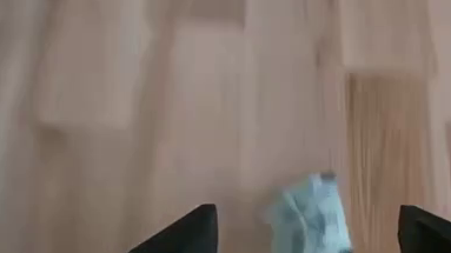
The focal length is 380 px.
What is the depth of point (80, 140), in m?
0.151
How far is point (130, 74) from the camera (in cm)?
16.1
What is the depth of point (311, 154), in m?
0.160
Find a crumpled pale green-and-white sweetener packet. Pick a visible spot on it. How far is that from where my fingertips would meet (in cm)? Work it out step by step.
Where the fingertips would meet: at (314, 218), depth ≈ 10.9 cm
Crumpled pale green-and-white sweetener packet: at (307, 227), depth ≈ 14.9 cm
Ahead = object depth − fingertip depth = 14.9 − 10.9 = 4.0 cm
Right of the fingertips ≈ 0.1 cm
Down from the fingertips ≈ 1.0 cm
Total distance = √(ahead² + right² + down²) = √(4.0² + 0.1² + 1.0²) = 4.1 cm
